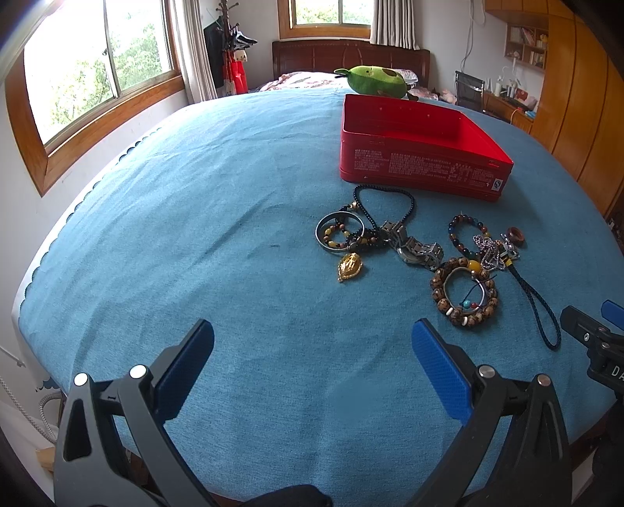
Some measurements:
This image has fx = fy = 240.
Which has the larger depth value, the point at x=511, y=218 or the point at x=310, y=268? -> point at x=511, y=218
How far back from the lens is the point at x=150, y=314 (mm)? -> 186
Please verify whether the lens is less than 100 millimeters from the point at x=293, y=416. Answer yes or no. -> No
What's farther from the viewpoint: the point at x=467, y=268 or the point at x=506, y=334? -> point at x=467, y=268
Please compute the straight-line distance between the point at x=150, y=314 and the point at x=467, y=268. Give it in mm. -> 310
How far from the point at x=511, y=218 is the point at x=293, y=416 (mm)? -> 361
